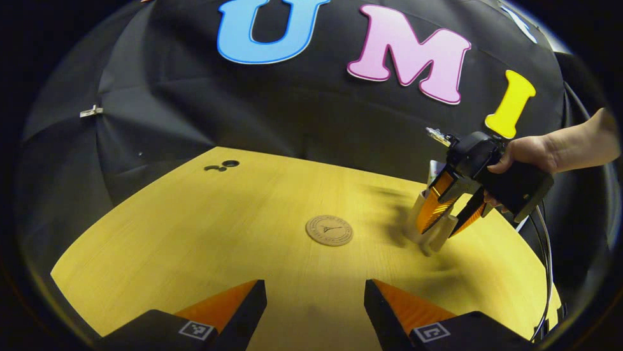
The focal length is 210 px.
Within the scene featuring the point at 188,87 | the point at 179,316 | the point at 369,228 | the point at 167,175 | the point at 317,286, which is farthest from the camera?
the point at 188,87

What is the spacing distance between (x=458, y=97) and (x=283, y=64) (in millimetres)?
531

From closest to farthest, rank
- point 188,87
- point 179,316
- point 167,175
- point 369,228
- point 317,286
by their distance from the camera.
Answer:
point 179,316 < point 317,286 < point 369,228 < point 167,175 < point 188,87

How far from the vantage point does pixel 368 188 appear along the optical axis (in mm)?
550

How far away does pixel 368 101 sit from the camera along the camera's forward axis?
0.534 metres

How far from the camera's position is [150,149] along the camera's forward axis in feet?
1.751

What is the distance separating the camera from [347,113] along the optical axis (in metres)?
0.562

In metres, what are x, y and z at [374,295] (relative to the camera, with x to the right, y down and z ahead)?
(0.043, 0.093, 0.113)

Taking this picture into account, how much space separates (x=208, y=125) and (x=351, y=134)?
18.32 inches

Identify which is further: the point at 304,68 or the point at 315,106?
the point at 315,106

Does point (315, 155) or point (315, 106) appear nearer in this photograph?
point (315, 106)

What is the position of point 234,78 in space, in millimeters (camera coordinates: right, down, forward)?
(-227, -330, 515)

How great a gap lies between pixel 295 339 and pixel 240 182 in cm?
40.6

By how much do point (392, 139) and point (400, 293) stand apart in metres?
0.564

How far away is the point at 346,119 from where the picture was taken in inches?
22.59

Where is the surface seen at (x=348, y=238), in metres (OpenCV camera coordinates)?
(0.066, 0.127, 0.344)

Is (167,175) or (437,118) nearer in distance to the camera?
(167,175)

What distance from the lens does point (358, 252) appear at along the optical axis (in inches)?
12.31

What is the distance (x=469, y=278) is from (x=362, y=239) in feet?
0.773

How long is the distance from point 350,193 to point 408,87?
0.386m

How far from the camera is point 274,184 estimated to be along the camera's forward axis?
49.3 cm

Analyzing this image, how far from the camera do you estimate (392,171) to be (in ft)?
2.146

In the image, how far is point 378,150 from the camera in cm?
62.0
